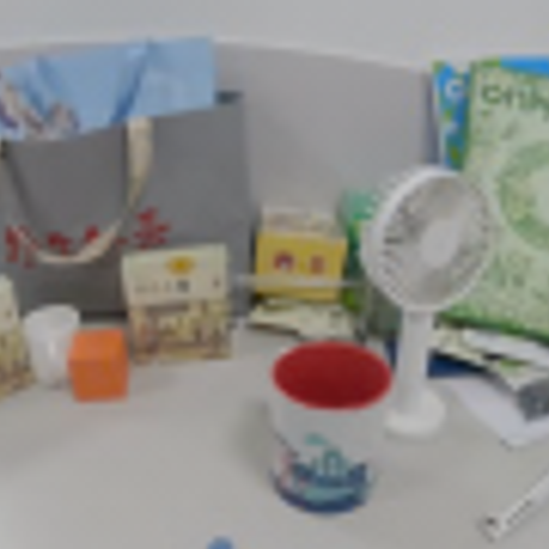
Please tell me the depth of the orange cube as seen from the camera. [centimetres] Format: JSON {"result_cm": 45.0}
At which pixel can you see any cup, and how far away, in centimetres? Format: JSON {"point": [326, 430], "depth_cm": 31.1}
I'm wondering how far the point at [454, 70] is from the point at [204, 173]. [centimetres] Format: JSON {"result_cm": 31.6}
